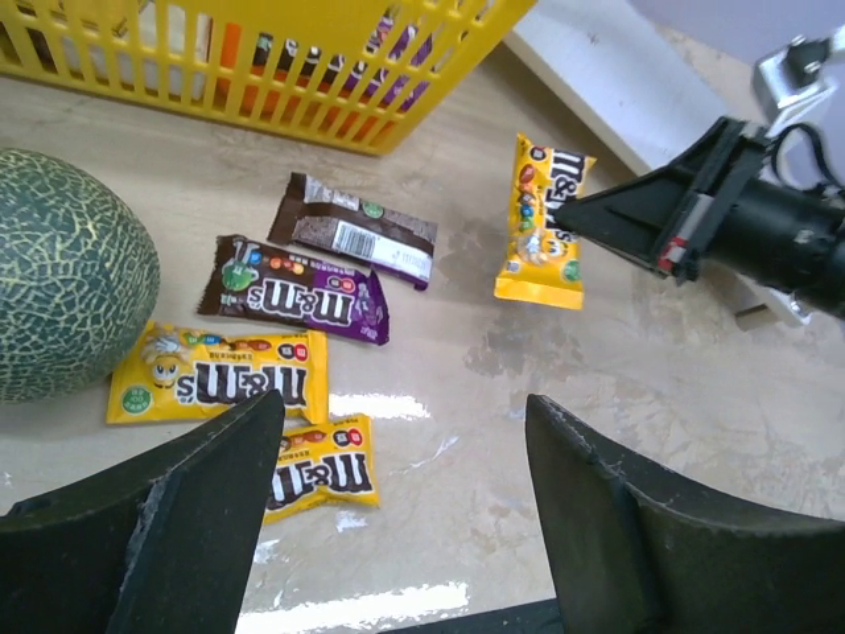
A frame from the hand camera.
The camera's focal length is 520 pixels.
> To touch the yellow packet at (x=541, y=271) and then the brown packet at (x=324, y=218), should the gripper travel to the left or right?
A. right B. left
B. left
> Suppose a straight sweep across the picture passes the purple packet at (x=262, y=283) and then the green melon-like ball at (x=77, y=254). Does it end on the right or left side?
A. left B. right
A. left
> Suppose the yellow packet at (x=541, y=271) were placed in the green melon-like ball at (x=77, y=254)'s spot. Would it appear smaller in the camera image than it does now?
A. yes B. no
B. no
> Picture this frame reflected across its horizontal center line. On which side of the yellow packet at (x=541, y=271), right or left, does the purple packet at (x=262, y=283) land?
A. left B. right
A. left
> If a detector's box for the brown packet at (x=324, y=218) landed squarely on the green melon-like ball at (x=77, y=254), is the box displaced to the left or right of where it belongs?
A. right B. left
B. left
